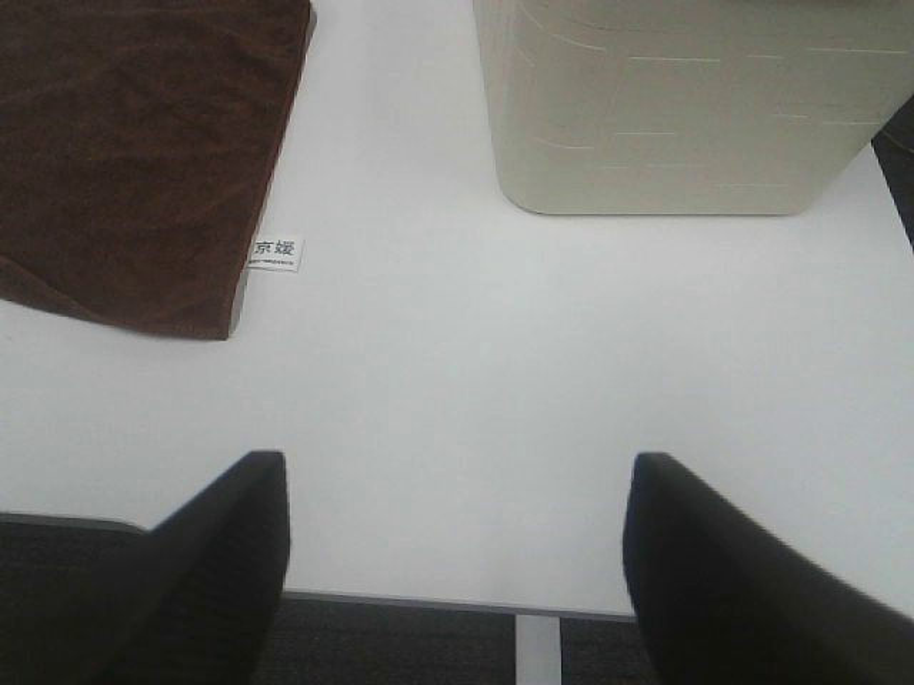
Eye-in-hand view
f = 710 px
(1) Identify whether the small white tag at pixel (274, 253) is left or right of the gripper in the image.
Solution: I'm going with left.
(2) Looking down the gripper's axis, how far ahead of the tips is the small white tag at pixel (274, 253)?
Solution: Close to 328 millimetres.
